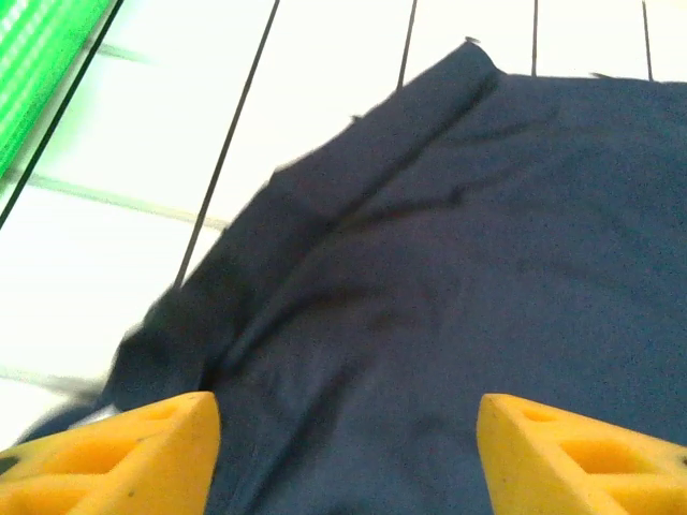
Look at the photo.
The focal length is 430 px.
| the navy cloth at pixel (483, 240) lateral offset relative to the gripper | right: 3 inches |
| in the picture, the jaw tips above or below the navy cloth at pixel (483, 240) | below |
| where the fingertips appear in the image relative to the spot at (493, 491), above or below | above |
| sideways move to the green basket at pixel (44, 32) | left: 6 inches |
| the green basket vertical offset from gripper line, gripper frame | up: 3 inches |
